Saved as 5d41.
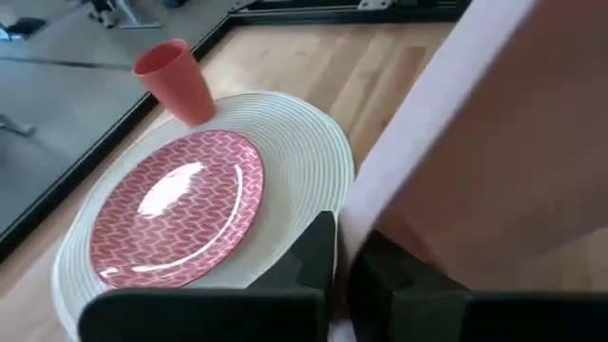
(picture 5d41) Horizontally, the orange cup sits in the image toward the left.
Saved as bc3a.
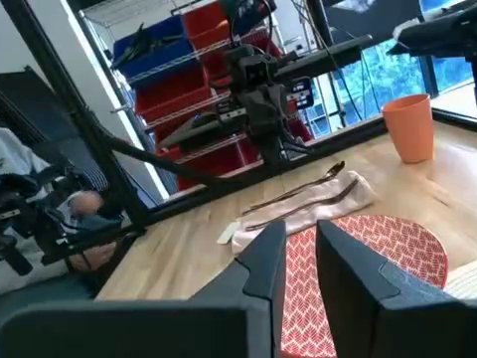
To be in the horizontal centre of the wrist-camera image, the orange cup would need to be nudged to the left.
